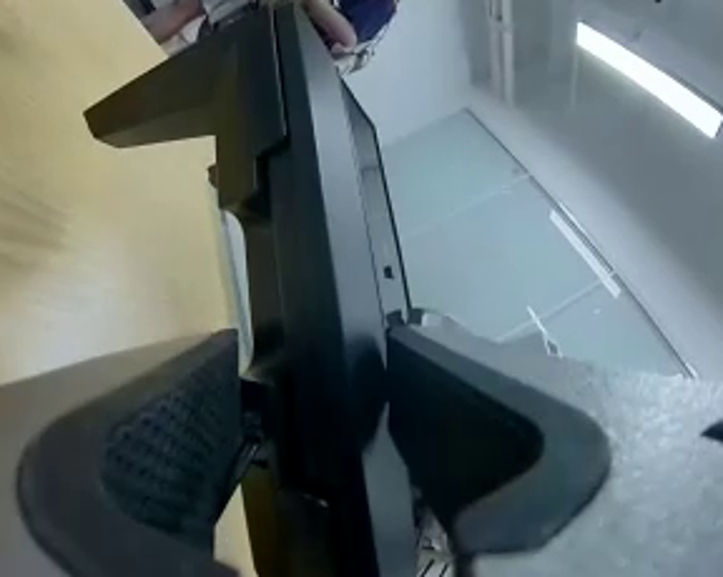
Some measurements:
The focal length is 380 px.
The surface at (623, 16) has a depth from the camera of 2.4 metres.
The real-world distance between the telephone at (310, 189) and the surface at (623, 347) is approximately 3.3 metres.
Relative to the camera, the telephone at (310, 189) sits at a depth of 0.1 metres.
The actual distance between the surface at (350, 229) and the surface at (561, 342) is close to 3.1 metres.
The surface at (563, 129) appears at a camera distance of 3.4 metres.
